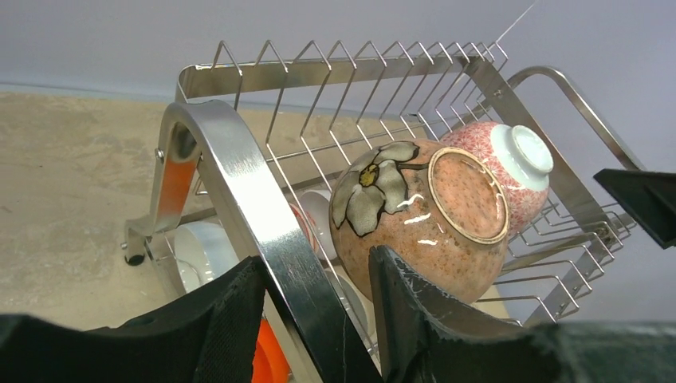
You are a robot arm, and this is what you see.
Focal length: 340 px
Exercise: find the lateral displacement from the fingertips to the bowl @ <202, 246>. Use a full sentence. Taken left-right from the claw, the bowl @ <202, 246> is located 6.0 inches to the left.
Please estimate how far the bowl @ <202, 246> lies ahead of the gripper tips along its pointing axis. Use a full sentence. The fingertips would come level with the bowl @ <202, 246> after a forward move of 5.4 inches.
